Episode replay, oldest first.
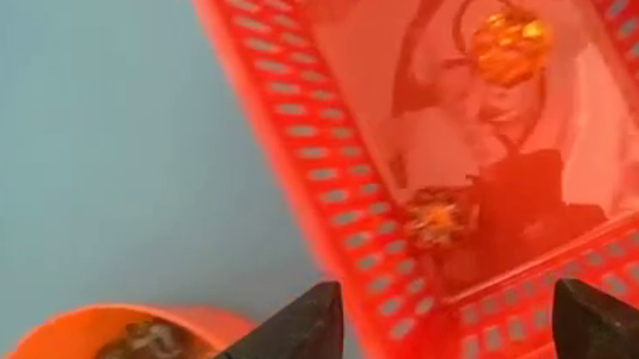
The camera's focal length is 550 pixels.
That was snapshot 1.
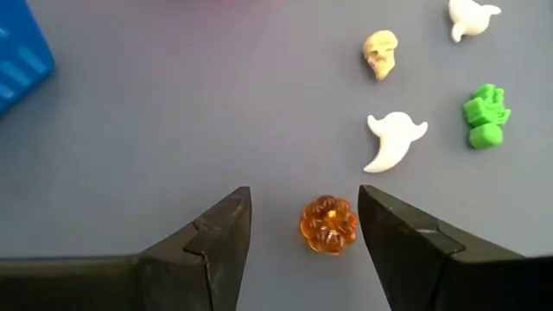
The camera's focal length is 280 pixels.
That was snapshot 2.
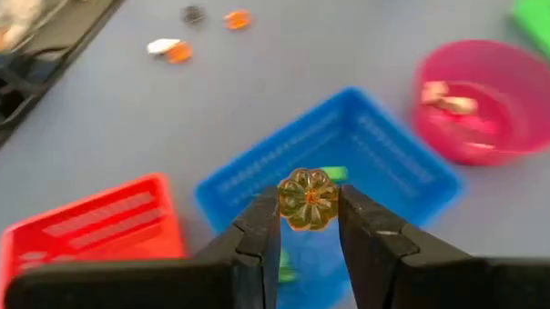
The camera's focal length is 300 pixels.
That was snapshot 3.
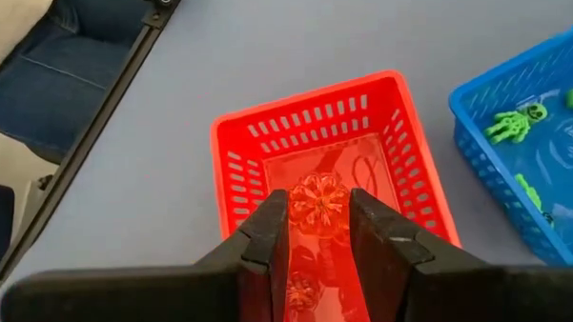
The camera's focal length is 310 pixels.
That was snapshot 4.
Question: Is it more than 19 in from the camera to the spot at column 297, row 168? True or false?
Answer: false

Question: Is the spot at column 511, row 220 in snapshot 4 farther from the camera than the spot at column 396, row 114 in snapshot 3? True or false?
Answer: false

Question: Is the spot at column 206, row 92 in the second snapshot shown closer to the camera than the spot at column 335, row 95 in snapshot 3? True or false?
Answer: true

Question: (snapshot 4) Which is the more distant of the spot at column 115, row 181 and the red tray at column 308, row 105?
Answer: the spot at column 115, row 181

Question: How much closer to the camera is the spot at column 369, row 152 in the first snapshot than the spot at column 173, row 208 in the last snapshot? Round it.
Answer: 2 in

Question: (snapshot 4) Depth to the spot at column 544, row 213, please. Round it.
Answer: 7 in

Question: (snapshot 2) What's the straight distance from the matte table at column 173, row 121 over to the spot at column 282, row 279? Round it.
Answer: 3 in

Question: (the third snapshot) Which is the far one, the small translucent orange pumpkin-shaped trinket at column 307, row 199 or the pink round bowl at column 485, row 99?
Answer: the pink round bowl

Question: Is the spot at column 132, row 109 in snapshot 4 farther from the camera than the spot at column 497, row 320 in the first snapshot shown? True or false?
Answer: true

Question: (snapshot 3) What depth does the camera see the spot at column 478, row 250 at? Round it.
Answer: 9 in

